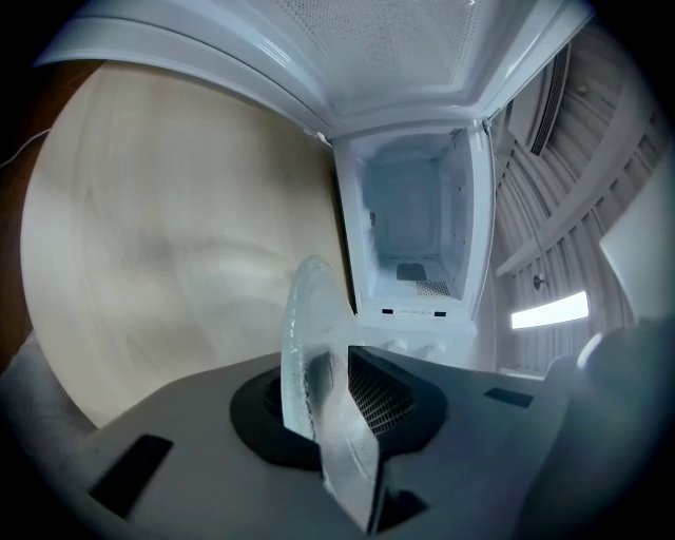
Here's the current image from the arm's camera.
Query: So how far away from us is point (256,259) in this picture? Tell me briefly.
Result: About 13.1cm from the camera.
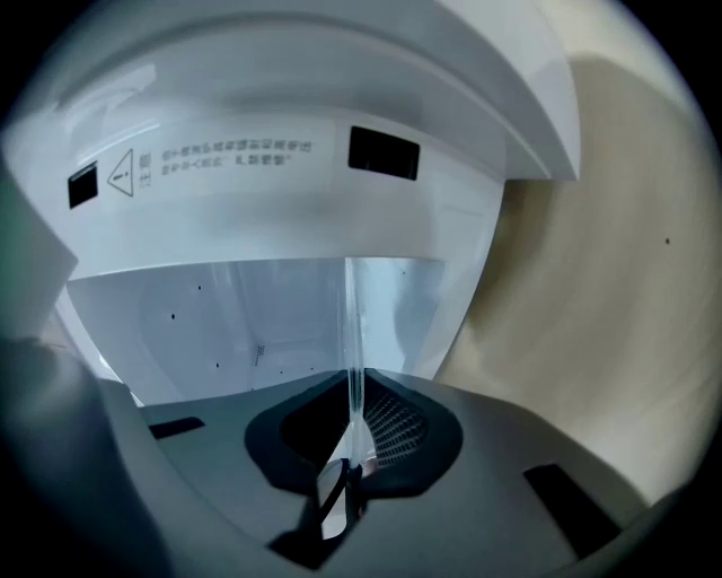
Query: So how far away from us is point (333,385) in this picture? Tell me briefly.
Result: About 8.5cm from the camera.
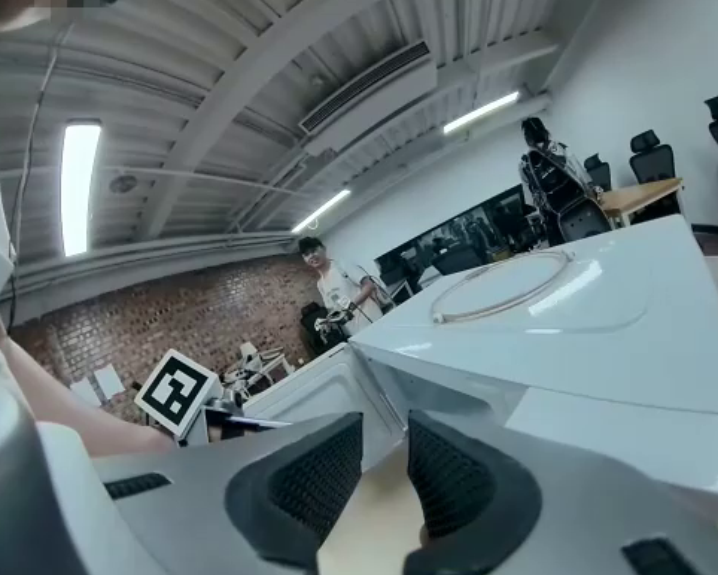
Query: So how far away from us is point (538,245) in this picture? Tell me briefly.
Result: About 321.6cm from the camera.
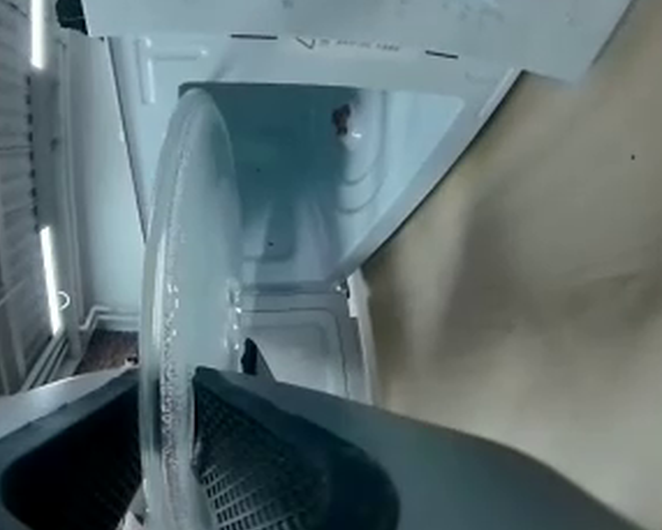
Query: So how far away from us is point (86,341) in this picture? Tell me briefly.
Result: About 399.5cm from the camera.
